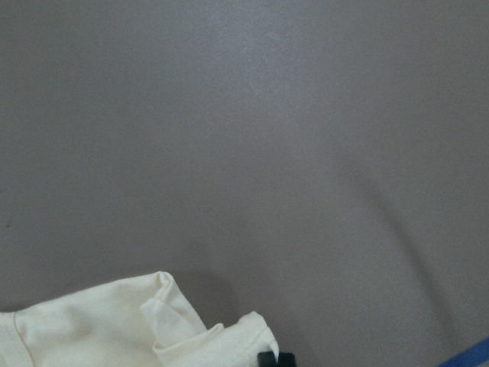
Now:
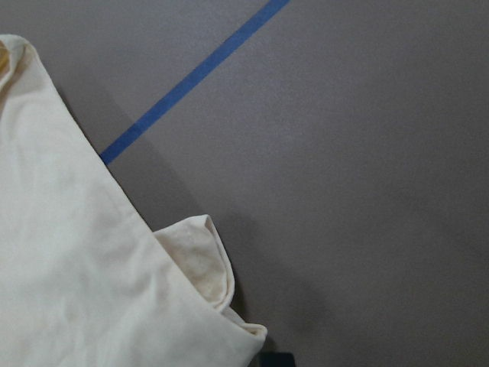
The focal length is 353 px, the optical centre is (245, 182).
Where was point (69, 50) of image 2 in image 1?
[247, 281]
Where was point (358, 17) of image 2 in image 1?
out of view
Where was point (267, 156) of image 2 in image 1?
out of view
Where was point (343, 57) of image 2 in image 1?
out of view
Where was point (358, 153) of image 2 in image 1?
out of view
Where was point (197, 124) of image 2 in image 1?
out of view
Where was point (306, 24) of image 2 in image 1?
out of view
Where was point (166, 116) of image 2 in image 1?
out of view
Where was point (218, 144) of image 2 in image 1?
out of view
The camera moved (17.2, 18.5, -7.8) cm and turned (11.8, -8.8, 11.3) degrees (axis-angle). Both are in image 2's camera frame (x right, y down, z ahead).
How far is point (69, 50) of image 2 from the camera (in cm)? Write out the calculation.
In image 1: (247, 281)
Lens distortion: small
Without the rotation = (247, 281) rotated by (-11.8, 8.8, -11.3) degrees = (333, 359)
Parallax in y = 359 - 50 = 309 px
Pixels from centre = 359 - 182 = 177 px
Depth = (focal length * move down - pixels from centre * move ahead) / parallax = (353 * 18.5 - 177 * (-7.8)) / 309 = (6530.5 - (-1380.6)) / 309 = 7911.1 / 309 = 25.6 cm
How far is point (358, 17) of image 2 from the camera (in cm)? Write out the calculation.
In image 1: out of view, so can't triangulate
Depth by eye ≈ 20.5 cm
